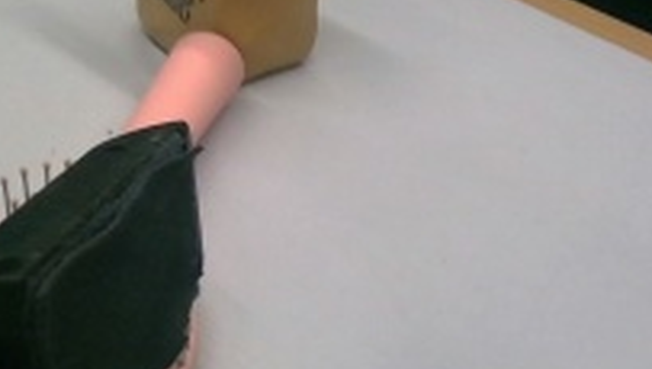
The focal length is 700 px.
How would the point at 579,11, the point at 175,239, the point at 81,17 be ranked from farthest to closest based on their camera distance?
1. the point at 579,11
2. the point at 81,17
3. the point at 175,239

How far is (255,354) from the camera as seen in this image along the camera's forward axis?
0.207 metres

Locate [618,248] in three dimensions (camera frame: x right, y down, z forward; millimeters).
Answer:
(113, 25, 260)

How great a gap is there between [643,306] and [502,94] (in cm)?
13.9

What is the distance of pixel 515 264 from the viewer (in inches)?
9.74

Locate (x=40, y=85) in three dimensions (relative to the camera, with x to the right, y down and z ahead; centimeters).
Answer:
(-11.2, -4.1, 29.5)

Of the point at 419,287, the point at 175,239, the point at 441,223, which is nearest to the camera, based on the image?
the point at 175,239

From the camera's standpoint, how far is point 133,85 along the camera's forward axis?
0.999ft

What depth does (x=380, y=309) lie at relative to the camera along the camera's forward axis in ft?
0.734

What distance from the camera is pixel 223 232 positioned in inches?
9.57

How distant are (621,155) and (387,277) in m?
0.148

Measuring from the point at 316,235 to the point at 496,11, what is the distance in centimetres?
24.9

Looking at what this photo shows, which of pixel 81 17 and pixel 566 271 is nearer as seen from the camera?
pixel 566 271

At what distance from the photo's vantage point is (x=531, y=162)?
300mm

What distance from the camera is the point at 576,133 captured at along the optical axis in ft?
1.065

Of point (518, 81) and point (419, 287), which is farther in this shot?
point (518, 81)

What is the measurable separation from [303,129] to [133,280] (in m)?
0.221

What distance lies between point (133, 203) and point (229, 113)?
0.737ft

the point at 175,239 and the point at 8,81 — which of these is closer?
the point at 175,239

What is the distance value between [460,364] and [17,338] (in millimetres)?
167

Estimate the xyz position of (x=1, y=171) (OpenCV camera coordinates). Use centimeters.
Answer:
(-10.7, -0.5, 25.4)

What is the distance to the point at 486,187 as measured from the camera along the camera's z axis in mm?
280

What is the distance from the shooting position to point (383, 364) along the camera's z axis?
0.684ft
